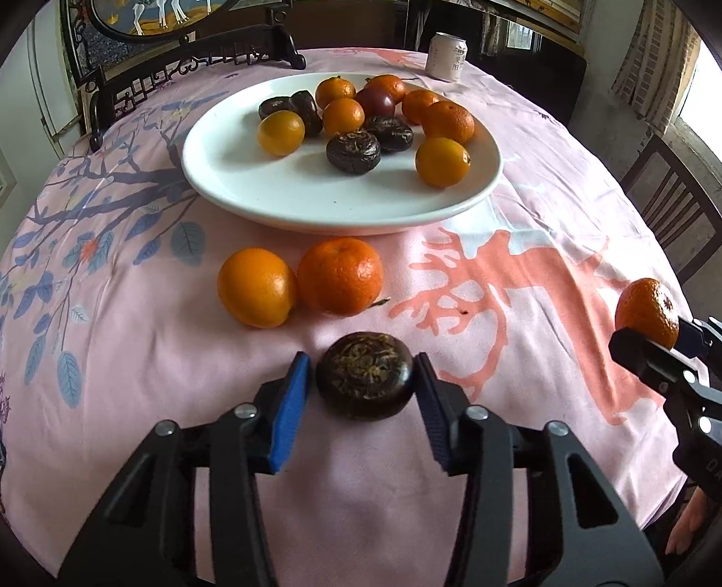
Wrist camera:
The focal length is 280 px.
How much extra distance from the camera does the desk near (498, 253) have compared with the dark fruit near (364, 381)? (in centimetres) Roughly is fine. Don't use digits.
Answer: seven centimetres
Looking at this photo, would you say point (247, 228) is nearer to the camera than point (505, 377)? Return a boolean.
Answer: false
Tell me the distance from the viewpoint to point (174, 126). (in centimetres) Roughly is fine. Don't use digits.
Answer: twenty-four centimetres
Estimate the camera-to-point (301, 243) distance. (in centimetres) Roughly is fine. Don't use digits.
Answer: sixteen centimetres
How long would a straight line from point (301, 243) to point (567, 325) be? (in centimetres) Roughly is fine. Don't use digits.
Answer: eighteen centimetres
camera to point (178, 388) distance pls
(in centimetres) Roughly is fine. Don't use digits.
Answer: eleven centimetres
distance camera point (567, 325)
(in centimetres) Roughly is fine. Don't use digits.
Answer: fifteen centimetres
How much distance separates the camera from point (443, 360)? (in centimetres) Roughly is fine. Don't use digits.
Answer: thirteen centimetres
